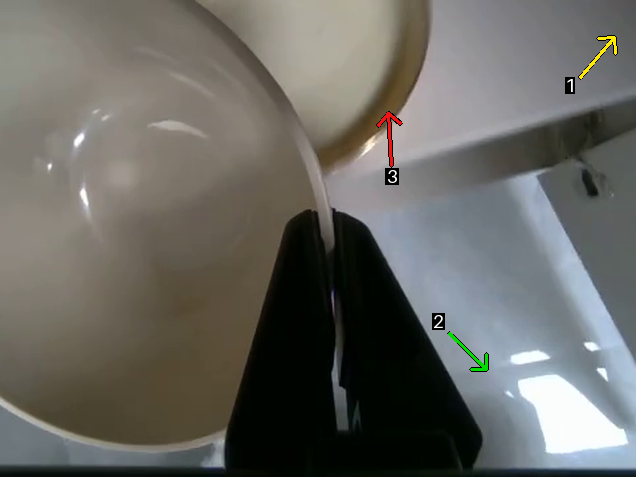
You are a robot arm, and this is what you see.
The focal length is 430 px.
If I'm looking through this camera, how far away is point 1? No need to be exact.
Approximately 0.21 meters
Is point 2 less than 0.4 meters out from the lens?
No
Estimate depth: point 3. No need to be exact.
Approximately 0.22 meters
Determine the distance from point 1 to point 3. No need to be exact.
Approximately 0.11 meters
